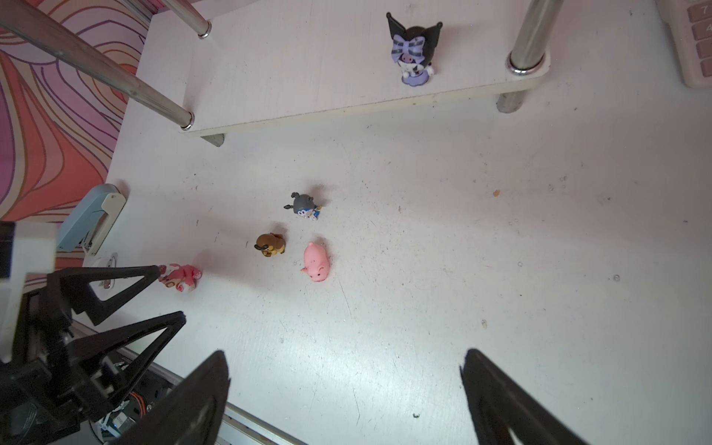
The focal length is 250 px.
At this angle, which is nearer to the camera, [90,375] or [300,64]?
[90,375]

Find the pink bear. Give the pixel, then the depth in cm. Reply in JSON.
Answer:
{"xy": [181, 277], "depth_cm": 40.1}

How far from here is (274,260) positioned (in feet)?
1.260

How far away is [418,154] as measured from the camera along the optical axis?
1.097 ft

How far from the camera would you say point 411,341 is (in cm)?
29.7

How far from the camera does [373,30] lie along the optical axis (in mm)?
315

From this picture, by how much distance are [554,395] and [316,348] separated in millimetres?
260

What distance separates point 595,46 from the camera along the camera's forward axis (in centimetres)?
28.4

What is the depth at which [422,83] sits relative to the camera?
0.274 m

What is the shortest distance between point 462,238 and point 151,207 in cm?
57.5

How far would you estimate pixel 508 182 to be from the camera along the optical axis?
0.955 feet

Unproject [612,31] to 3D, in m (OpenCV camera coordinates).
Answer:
(0.303, -0.199, 0.281)

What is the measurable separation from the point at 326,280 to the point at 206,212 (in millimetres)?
265

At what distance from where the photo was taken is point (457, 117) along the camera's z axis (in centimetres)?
32.5

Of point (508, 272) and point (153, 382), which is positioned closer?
point (508, 272)

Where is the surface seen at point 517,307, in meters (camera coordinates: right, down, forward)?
(0.187, 0.085, 0.266)

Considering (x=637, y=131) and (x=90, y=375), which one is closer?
(x=90, y=375)

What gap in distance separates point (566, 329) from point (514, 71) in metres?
0.245
